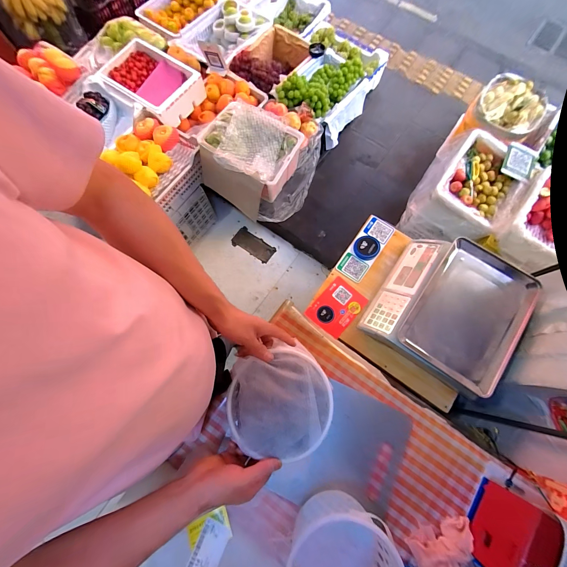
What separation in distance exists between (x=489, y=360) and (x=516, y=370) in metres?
0.062

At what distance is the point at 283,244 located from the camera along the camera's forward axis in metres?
1.533

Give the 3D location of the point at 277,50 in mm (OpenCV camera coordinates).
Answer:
(-36, -1291, 1478)

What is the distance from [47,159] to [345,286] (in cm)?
69.4

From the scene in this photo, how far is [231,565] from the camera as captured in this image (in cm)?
44.0

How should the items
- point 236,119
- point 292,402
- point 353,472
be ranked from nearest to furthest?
point 292,402
point 353,472
point 236,119

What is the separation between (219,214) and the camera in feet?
5.266

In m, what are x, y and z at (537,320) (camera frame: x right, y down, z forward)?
(0.618, 0.089, 0.649)

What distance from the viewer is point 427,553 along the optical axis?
47.6 cm

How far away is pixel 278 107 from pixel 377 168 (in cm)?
70.9

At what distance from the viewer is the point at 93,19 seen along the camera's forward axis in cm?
176.5

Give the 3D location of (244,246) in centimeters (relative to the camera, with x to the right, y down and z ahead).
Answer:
(-22.4, -21.4, 153.9)

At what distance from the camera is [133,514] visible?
0.335 m

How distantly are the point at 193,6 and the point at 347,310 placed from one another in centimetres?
196.3

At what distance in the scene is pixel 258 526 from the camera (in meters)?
0.480

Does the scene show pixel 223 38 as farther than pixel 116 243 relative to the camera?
Yes

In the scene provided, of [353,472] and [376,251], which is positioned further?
[376,251]

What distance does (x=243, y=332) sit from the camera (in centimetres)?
42.7

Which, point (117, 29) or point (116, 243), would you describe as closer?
point (116, 243)

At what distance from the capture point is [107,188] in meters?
0.304

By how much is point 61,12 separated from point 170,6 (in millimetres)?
731

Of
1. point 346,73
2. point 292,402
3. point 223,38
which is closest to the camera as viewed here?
point 292,402

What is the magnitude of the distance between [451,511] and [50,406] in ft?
2.233
